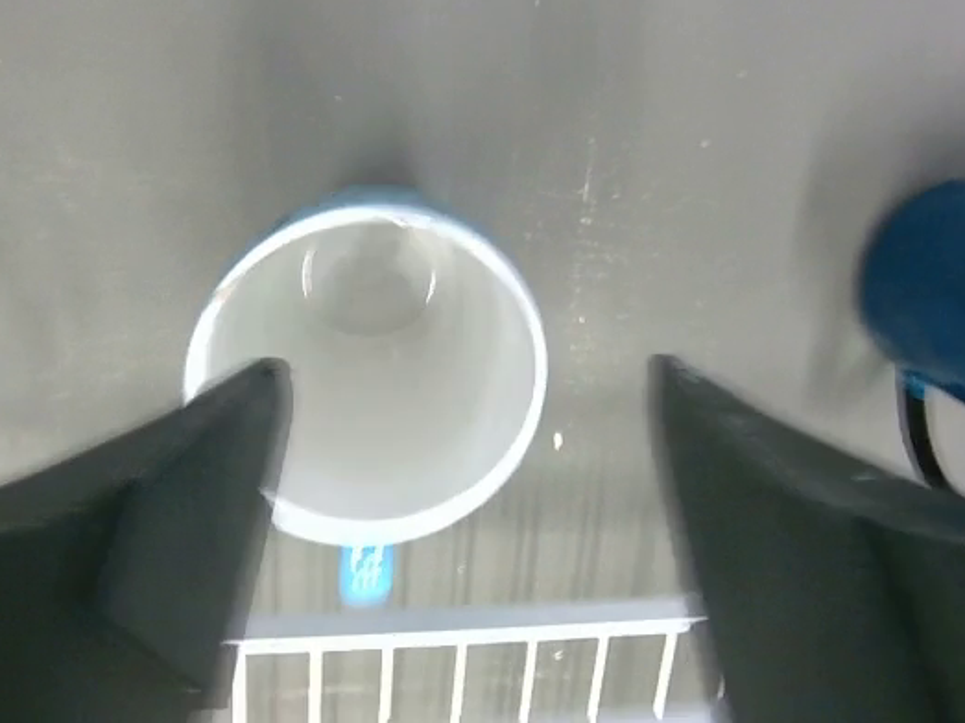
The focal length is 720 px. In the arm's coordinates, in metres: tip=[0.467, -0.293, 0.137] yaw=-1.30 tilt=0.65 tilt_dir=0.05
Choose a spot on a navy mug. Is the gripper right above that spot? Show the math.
Navy mug: at (951, 279)
Where the gripper would land: (417, 260)
Error right in the picture ≈ 0.178 m
Error up in the picture ≈ -0.005 m
Picture right, in the arm's axes = (cos(yaw), sin(yaw)) = (cos(-1.30), sin(-1.30)) = (0.267, -0.964)
Picture up, in the arm's axes = (-sin(yaw), cos(yaw)) = (0.964, 0.267)
Move = error right × picture right + error up × picture up = 0.178 × (0.267, -0.964) + (-0.005) × (0.964, 0.267) = (0.043, -0.173) m
New position = tip + move = (0.467, -0.293) + (0.043, -0.173) = (0.510, -0.466) m
Length of the move = √(0.043² + (-0.173)²) = 0.178 m
Lined up (within 0.02 m)? 0.178 ≥ 0.02, so no
